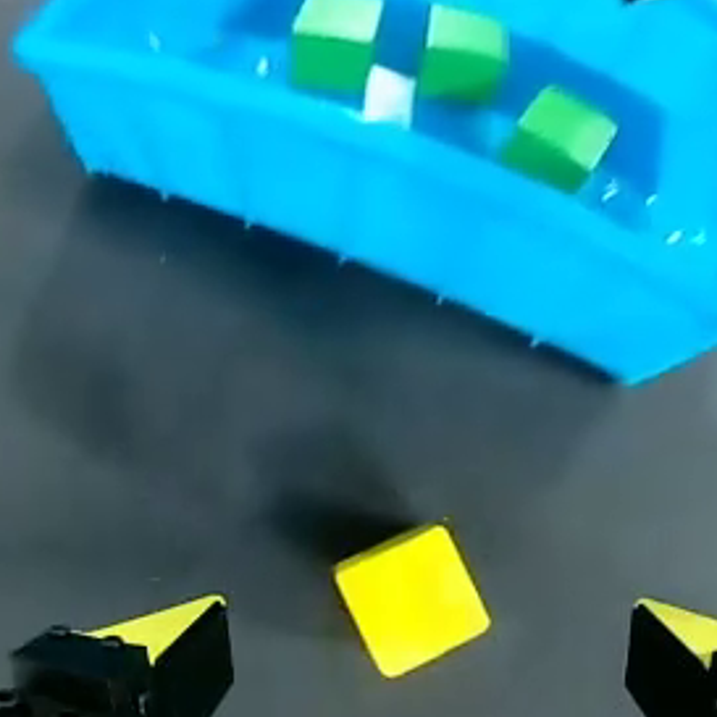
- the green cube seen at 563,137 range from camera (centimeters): 16.8
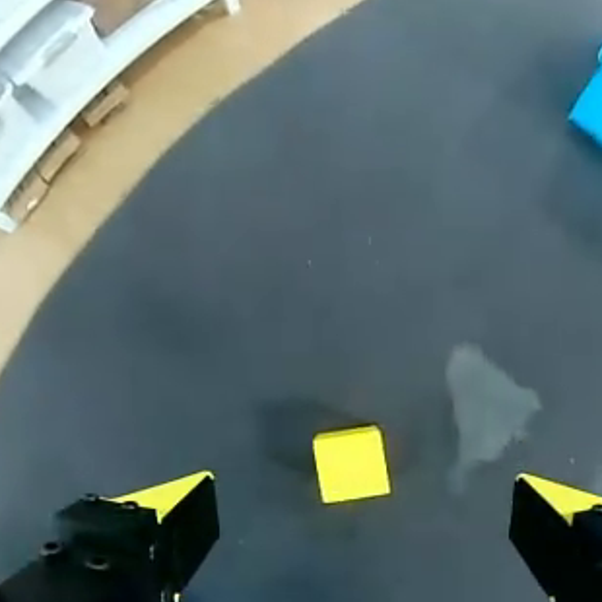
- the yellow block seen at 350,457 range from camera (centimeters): 17.7
